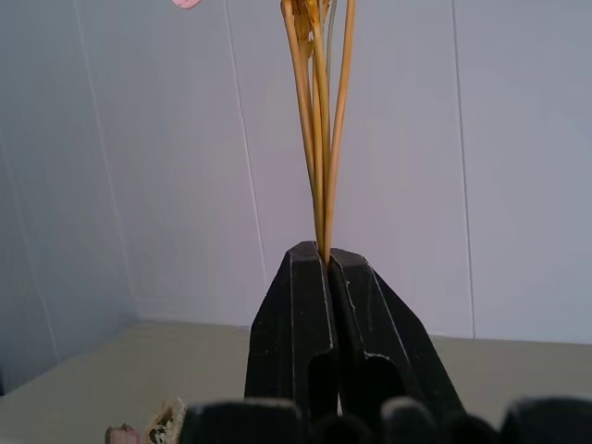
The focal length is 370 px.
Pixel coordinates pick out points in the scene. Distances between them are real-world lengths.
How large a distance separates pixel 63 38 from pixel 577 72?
104.7cm

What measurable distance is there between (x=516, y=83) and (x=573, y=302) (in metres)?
0.357

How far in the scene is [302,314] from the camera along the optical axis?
0.213 ft

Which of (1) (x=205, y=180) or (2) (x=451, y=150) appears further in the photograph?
(1) (x=205, y=180)

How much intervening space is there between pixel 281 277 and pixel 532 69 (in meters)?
0.625

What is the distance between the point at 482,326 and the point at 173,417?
0.525m

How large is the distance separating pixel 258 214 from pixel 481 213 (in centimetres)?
42.0

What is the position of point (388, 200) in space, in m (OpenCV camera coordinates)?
(0.173, -0.036, 0.656)

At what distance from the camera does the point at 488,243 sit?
0.607 m

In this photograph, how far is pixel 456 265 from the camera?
633mm

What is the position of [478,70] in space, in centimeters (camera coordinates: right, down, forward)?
(29.1, -23.2, 56.2)

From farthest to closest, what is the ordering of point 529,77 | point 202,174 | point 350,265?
point 202,174 > point 529,77 > point 350,265

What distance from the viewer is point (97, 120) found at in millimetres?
884

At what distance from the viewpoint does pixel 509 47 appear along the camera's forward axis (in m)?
0.540

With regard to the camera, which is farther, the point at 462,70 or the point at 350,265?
the point at 462,70

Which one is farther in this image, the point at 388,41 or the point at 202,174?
the point at 202,174

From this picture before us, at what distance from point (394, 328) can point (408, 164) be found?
1.992 ft

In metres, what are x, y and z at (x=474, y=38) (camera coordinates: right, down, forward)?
(0.280, -0.279, 0.554)

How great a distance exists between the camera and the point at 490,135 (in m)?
0.574

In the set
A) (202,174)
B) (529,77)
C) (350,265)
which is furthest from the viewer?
(202,174)

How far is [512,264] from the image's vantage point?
599mm

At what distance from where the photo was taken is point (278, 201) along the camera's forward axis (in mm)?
747

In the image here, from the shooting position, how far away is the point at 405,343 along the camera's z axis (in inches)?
2.43
